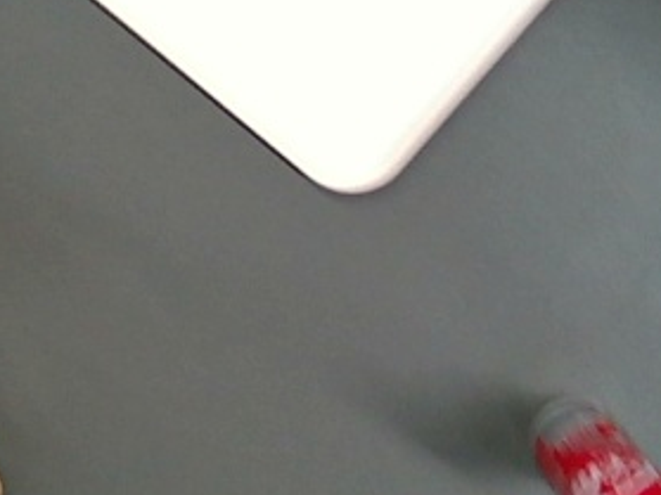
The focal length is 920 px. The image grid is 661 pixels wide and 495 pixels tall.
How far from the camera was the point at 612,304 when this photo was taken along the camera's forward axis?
0.55 metres

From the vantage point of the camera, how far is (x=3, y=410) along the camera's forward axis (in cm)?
54.8

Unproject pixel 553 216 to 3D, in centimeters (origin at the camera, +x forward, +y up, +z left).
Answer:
(53.9, 1.8, -12.5)

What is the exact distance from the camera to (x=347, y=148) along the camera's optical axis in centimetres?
52.5

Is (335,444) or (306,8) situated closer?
(306,8)

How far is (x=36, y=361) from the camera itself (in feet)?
1.78

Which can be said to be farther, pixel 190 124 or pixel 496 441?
pixel 496 441

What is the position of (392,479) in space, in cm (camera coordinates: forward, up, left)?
(56.5, -14.1, -3.6)

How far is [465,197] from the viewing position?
0.54m

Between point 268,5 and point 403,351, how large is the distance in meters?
0.21

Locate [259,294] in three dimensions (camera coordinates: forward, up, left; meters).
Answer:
(0.540, -0.028, 0.043)

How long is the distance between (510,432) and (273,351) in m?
0.15

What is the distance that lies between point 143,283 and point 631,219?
283 mm

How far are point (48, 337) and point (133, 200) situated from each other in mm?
101

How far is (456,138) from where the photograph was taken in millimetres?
528

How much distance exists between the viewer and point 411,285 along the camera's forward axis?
1.781 feet

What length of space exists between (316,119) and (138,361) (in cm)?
17.9

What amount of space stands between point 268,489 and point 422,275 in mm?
162

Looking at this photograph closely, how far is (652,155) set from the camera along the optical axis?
0.53 m

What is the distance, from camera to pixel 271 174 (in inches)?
20.76
